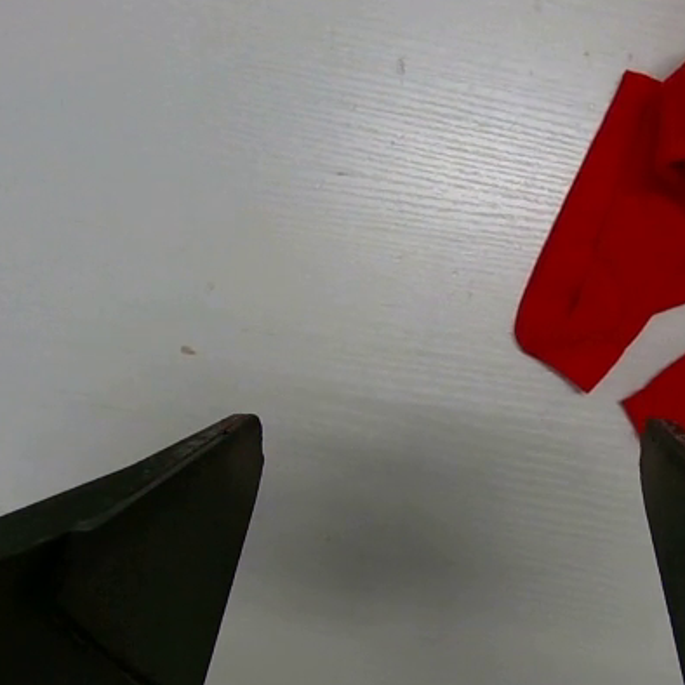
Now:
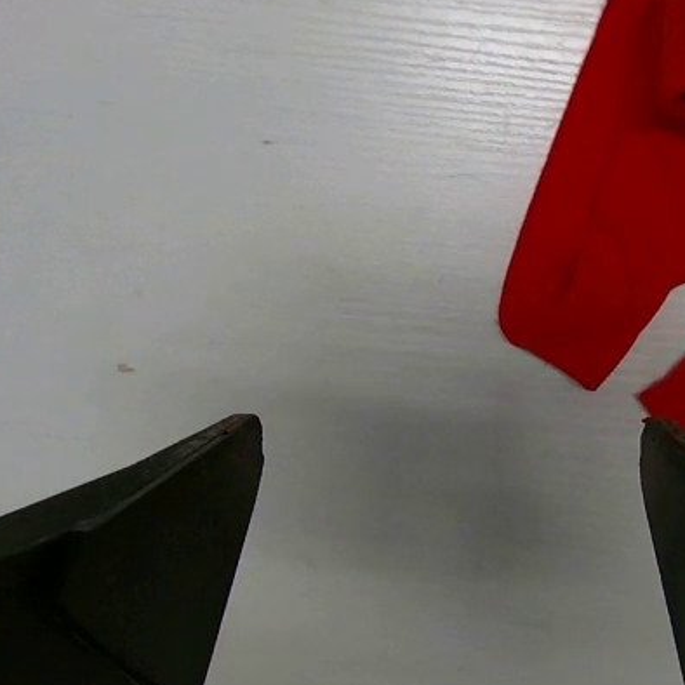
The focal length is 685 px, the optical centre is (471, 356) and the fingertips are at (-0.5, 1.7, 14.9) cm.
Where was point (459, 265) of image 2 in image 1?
[486, 284]
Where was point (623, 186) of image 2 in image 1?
[620, 231]
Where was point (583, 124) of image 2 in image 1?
[592, 181]
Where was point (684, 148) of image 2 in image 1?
[667, 207]
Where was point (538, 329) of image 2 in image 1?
[546, 339]
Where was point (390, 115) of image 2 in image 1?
[443, 163]
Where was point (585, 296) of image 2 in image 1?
[586, 314]
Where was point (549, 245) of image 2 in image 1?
[560, 272]
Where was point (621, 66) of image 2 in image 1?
[623, 144]
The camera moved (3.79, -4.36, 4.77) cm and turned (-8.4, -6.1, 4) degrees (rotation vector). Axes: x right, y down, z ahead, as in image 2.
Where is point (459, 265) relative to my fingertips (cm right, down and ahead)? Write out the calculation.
Match in image 1: (486, 284)
Lens distortion: small
Corrected for the turn = (486, 284) rotated by (8.4, 6.1, -4) degrees = (552, 176)
Parallax in x = 552 − 459 = 93 px
Pixels from centre = 552 − 471 = 81 px
Depth = (focal length × move right − pixels from centre × move ahead) ÷ parallax = (685 × 3.79 − 81 × 4.77) ÷ 93 = (2596.15 − 386.37) ÷ 93 = 2209.78 ÷ 93 = 23.8 cm
Right of the camera = (x − centre x) × depth ÷ focal length = (459 − 471) × 23.8 ÷ 685 = -0.4 cm
Down from the camera = (y − centre y) × depth ÷ focal length = (265 − 356) × 23.8 ÷ 685 = -3.2 cm
From the fingertips = (right, down, depth) − fingertips = (-0.4, -3.2, 23.8) − (-0.5, 1.7, 14.9) = (0.1, -4.9, 8.9) cm
Would the fingertips close on that exact spot? no
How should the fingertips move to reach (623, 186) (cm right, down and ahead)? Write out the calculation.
Match in image 1: (620, 231)
Lens distortion: small
Corrected for the turn = (620, 231) rotated by (8.4, 6.1, -4) degrees = (693, 104)
Parallax in y = 104 − 186 = -82 px
Pixels from centre = 104 − 356 = -252 px
Depth = (focal length × move down − pixels from centre × move ahead) ÷ parallax = (685 × (-4.36) − (-252) × 4.77) ÷ (-82) = (-2986.6 − (-1202.04)) ÷ (-82) = -1784.56 ÷ (-82) = 21.8 cm
Right of the camera = (x − centre x) × depth ÷ focal length = (623 − 471) × 21.8 ÷ 685 = 4.8 cm
Down from the camera = (y − centre y) × depth ÷ focal length = (186 − 356) × 21.8 ÷ 685 = -5.4 cm
From the fingertips = (right, down, depth) − fingertips = (4.8, -5.4, 21.8) − (-0.5, 1.7, 14.9) = (5.3, -7.1, 6.9) cm
Would the fingertips close on that exact spot? no
